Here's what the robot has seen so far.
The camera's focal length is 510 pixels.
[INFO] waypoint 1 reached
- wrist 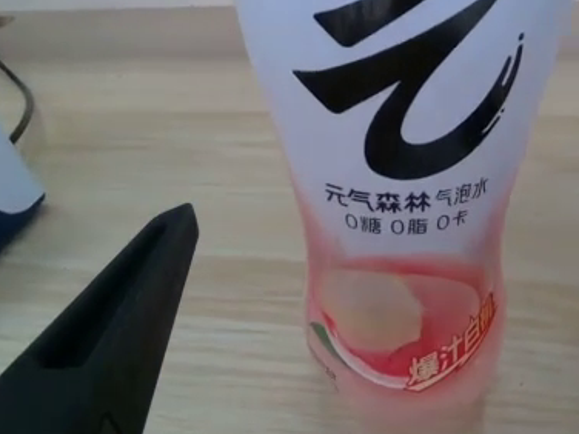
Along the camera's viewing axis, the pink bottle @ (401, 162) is nine centimetres out.
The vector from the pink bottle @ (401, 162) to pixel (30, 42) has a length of fifty-four centimetres.
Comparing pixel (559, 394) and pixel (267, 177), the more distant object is pixel (267, 177).
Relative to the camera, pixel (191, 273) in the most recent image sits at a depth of twenty-five centimetres.
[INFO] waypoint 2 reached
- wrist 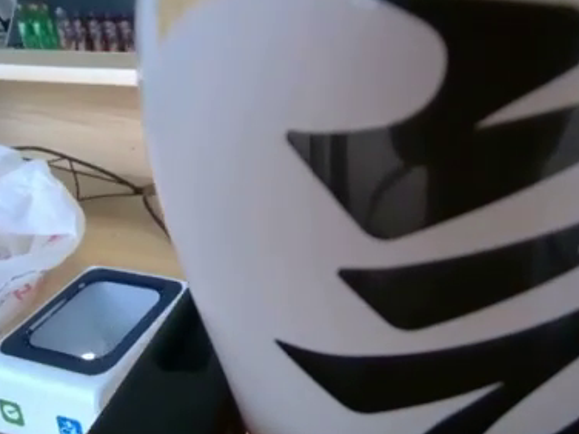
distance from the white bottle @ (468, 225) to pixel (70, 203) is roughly fifty centimetres
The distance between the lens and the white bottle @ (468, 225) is five centimetres.
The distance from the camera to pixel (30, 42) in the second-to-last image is fifty-four centimetres.
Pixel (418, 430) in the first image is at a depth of seventeen centimetres.
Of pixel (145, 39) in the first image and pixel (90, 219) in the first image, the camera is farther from pixel (145, 39) in the first image.
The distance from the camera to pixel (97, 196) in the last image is seventy-five centimetres.
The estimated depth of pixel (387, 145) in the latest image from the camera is five centimetres.
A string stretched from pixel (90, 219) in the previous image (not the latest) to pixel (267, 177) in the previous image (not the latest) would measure ten centimetres.
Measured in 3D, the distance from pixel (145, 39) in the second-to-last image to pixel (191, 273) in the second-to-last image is thirty-three centimetres.
